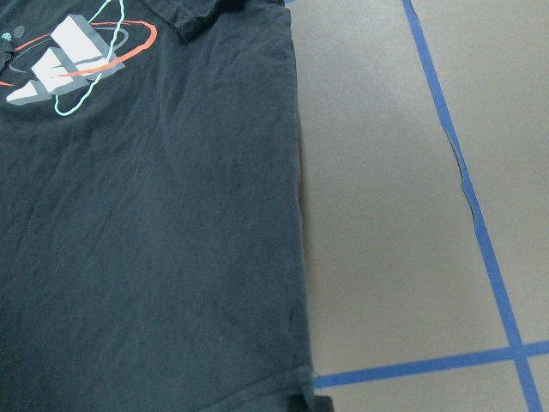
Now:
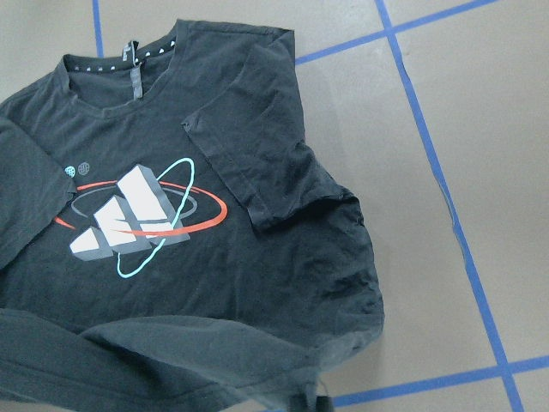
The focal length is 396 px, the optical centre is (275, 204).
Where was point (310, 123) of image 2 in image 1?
[299, 67]
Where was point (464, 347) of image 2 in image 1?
[470, 324]
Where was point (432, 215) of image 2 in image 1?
[437, 170]
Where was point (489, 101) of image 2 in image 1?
[510, 38]
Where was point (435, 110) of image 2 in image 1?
[445, 49]
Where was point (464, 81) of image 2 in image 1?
[481, 16]
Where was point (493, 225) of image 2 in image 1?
[510, 182]
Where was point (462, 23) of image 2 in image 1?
out of view
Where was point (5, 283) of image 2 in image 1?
out of view
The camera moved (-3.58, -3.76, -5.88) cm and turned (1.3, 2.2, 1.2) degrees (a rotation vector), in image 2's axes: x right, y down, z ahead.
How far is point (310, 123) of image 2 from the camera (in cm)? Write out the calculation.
Match in image 1: (299, 67)
Lens distortion: small
Without the rotation = (299, 67) rotated by (-1.3, -2.2, -1.2) degrees = (281, 77)
Shift in y = 77 - 123 = -46 px
Pixels from centre = 77 - 204 = -127 px
Depth = (focal length * move down - pixels from centre * move ahead) / shift = (396 * (-3.76) - (-127) * (-5.88)) / (-46) = (-1488.96 - 746.76) / (-46) = -2235.72 / (-46) = 48.6 cm
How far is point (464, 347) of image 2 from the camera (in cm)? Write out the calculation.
Match in image 1: (470, 324)
Lens distortion: small
Without the rotation = (470, 324) rotated by (-1.3, -2.2, -1.2) degrees = (455, 328)
Shift in y = 328 - 347 = -19 px
Pixels from centre = 328 - 204 = 124 px
Depth = (focal length * move down - pixels from centre * move ahead) / shift = (396 * (-3.76) - 124 * (-5.88)) / (-19) = (-1488.96 - (-729.12)) / (-19) = -759.84 / (-19) = 40.0 cm
